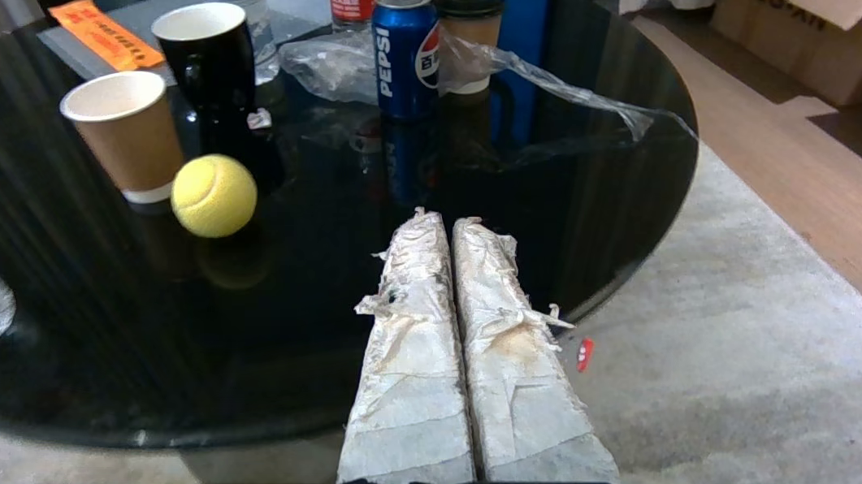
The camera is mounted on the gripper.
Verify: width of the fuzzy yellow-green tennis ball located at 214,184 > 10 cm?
no
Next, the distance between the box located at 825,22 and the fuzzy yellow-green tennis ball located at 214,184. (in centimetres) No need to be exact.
160 cm
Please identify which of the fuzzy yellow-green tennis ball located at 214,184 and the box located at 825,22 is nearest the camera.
the fuzzy yellow-green tennis ball
